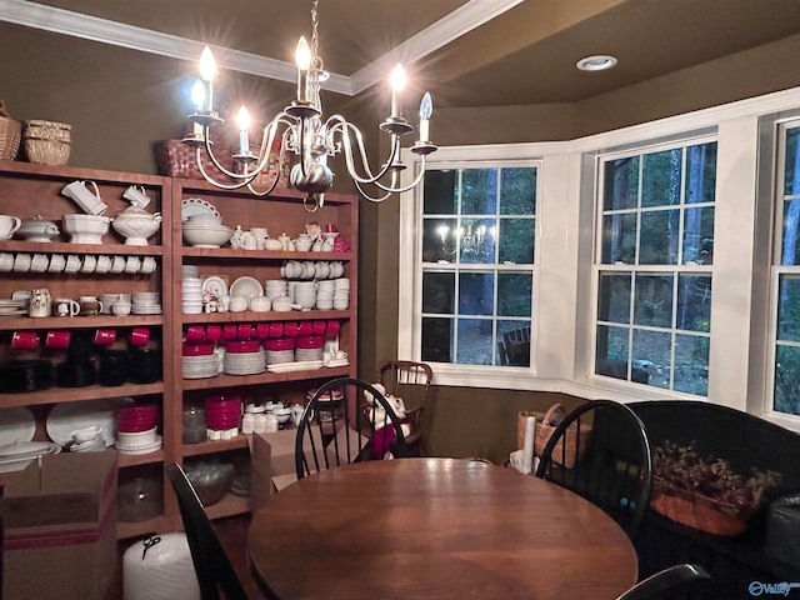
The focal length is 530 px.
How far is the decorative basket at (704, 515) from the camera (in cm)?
204.3
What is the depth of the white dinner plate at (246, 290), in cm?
311.8
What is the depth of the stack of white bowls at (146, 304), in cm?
264.5
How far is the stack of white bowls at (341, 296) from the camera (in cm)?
318.6
